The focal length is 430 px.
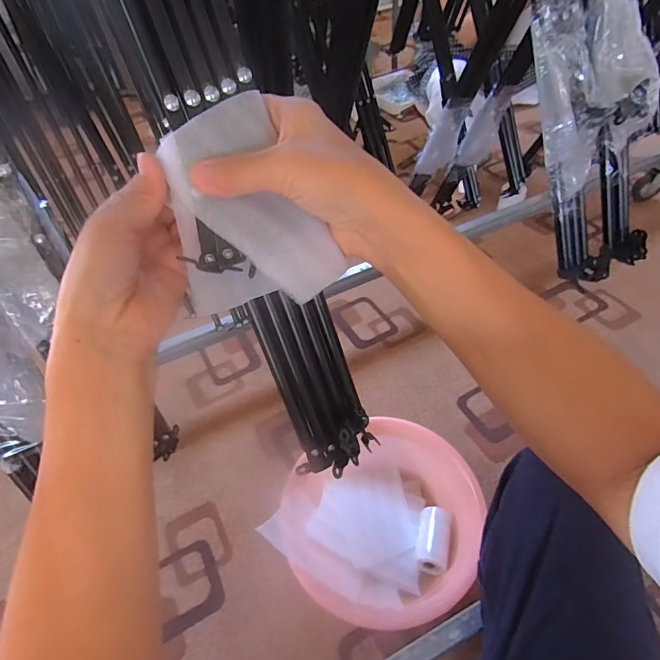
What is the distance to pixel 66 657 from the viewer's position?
0.204 metres

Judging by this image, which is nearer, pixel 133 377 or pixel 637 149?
pixel 133 377

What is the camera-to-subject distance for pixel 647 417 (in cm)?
23.2

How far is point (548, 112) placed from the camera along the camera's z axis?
14.93 inches

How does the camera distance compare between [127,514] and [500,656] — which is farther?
[500,656]

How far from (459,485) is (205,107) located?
79.9 cm

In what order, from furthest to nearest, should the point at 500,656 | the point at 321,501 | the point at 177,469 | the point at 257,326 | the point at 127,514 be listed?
the point at 177,469 → the point at 321,501 → the point at 500,656 → the point at 257,326 → the point at 127,514

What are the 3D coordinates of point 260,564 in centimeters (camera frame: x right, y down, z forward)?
(-14.0, 47.2, 87.4)

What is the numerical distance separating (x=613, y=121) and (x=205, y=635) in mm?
985

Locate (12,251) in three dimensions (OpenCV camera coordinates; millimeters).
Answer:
(-207, -51, 283)

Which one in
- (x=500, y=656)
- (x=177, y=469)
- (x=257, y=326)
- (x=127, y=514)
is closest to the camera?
(x=127, y=514)

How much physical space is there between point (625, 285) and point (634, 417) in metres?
1.230

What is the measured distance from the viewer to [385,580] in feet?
2.557

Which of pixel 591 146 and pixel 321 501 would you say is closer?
pixel 591 146

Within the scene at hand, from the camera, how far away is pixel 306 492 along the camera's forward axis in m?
0.849

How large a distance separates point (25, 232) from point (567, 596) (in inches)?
21.99

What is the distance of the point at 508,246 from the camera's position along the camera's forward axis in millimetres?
1475

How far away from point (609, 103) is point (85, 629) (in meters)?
0.526

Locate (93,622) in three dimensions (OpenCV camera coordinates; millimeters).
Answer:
(-115, 142, 211)

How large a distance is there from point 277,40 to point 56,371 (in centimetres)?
34.2

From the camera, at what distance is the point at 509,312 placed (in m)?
0.229

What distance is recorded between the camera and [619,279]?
1.244 m

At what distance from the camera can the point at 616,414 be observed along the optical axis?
0.750 feet
